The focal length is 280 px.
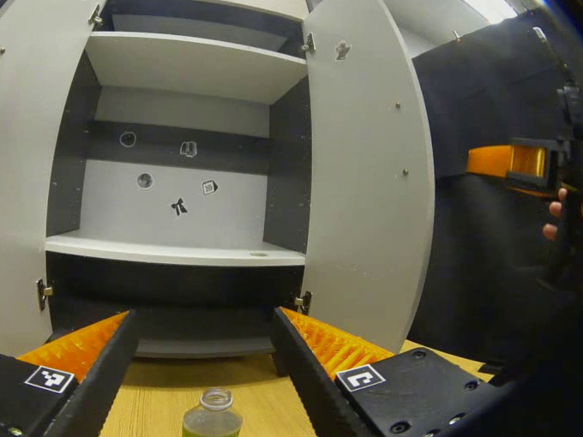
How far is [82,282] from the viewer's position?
50.9 centimetres

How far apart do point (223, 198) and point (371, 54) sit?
1.650 feet

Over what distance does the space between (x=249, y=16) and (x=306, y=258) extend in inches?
23.58

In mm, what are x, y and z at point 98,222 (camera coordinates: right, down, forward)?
(-444, 20, 534)

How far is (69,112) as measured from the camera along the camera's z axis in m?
0.334

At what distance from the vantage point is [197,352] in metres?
0.414

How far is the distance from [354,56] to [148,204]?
0.561 metres

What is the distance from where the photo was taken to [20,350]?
17.7 centimetres

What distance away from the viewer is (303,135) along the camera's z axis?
1.770 ft

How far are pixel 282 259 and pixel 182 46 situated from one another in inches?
18.67

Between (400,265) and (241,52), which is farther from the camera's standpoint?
(241,52)

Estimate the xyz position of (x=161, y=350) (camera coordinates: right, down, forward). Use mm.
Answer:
(-201, 266, 390)

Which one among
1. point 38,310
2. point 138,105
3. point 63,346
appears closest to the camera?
point 63,346

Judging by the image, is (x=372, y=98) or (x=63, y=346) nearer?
(x=63, y=346)

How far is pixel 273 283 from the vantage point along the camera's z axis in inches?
24.33

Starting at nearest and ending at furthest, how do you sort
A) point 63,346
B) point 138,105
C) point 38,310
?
1. point 63,346
2. point 38,310
3. point 138,105

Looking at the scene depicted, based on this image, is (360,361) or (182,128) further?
(182,128)

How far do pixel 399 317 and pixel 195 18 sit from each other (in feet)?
2.425

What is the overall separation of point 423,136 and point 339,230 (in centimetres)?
20.4

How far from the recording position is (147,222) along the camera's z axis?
0.591 m

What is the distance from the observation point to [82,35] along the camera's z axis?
0.830 feet

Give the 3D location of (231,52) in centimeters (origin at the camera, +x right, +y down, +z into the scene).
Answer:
(-9.4, -35.8, 43.3)

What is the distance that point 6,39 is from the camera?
8.4 centimetres
